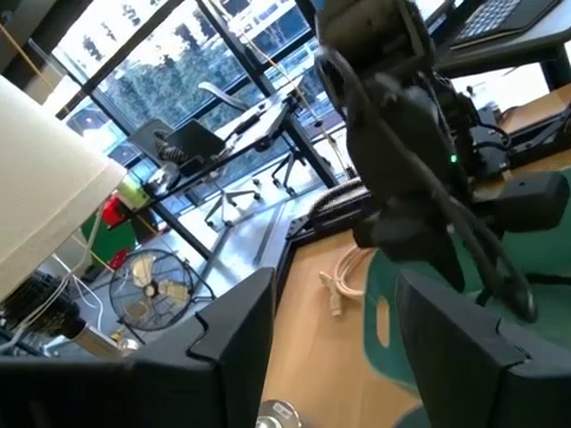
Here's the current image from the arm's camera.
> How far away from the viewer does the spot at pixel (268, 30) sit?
Around 3412 mm.
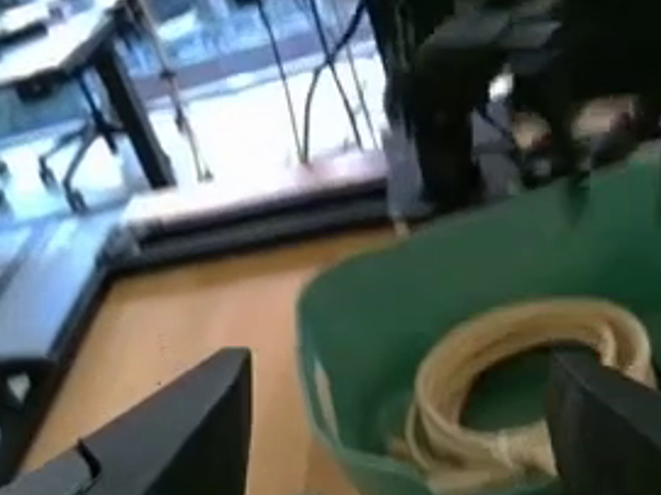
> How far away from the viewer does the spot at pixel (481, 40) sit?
Around 393 mm.
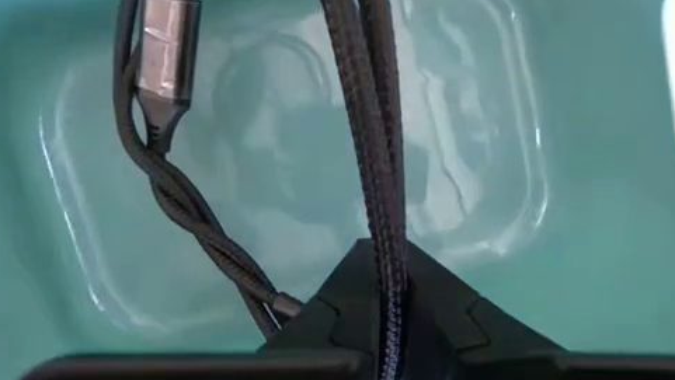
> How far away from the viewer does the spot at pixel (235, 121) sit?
Around 218 mm.
